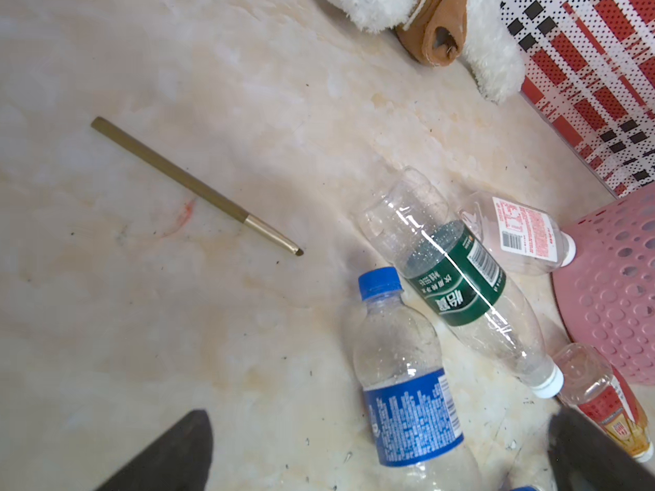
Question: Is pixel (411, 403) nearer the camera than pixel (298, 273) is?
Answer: Yes

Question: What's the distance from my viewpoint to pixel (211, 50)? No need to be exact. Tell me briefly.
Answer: 279 mm, roughly.

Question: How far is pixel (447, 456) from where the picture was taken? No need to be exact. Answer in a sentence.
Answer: The depth is 200 mm.

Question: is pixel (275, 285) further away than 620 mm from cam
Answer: No

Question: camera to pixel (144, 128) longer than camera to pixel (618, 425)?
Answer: No

